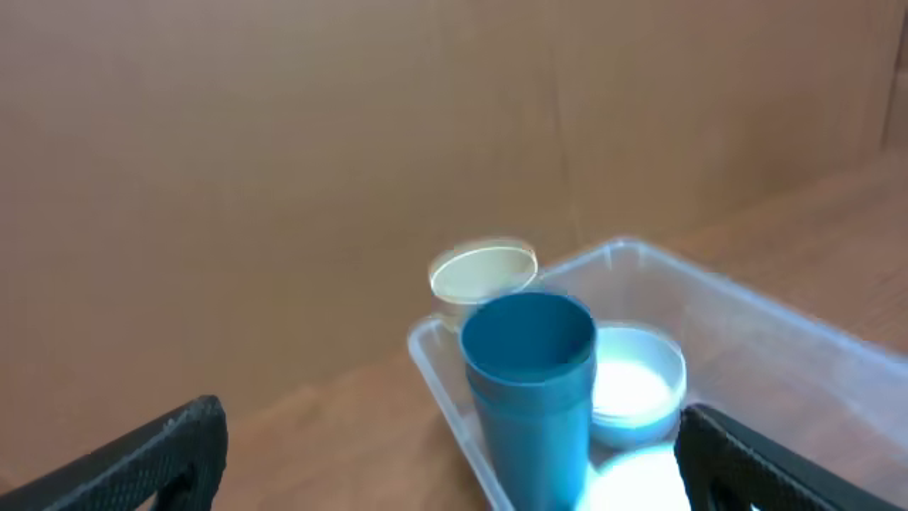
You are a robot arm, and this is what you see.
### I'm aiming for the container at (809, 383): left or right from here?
That's right.

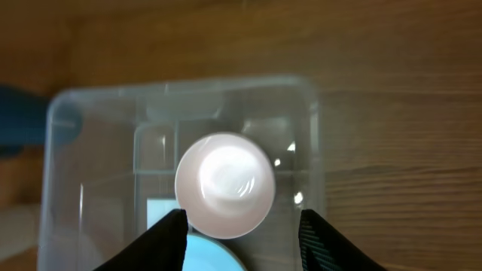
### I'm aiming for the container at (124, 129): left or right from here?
That's left.

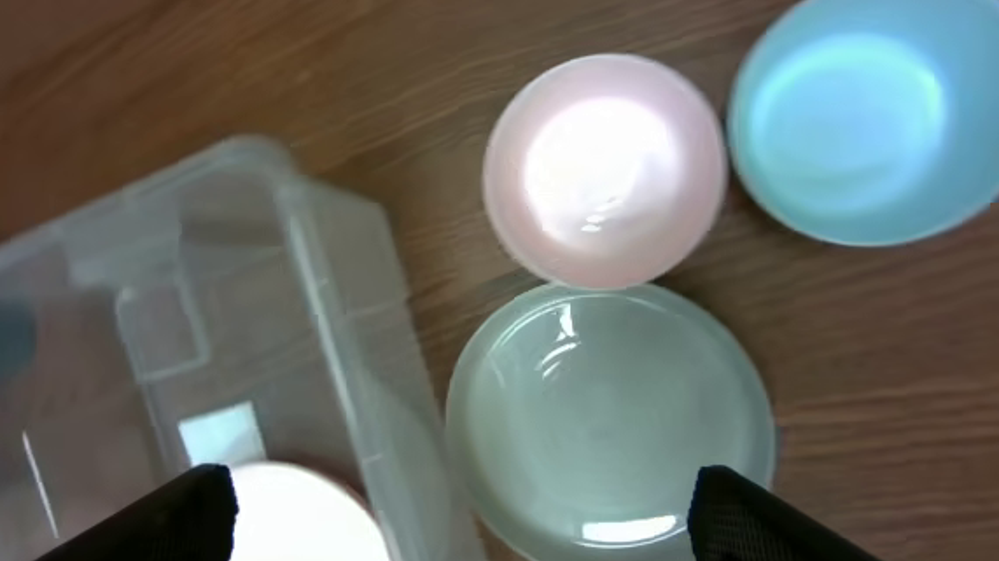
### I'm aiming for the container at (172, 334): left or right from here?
That's left.

